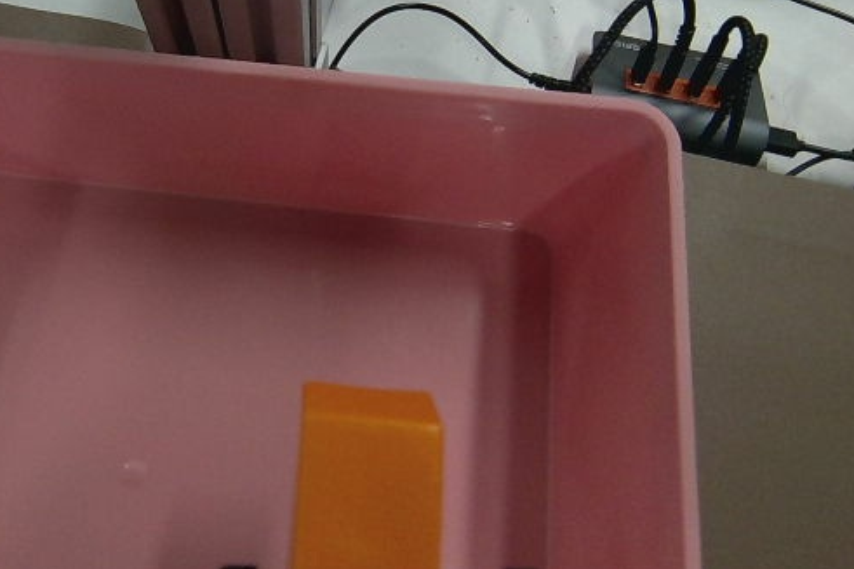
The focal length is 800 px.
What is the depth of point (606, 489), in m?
0.243
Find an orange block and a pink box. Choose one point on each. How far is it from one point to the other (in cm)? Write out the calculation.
Orange block: at (371, 444), depth ≈ 14.1 cm
Pink box: at (58, 279), depth ≈ 32.2 cm
Gap across the image ≈ 11.2 cm
Depth gap = 32.2 − 14.1 = 18.1 cm
Distance = √(gap across the image² + depth gap²) = √(11.2² + 18.1²) = 21.3 cm
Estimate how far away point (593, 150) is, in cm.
25.9
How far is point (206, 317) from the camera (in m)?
0.315
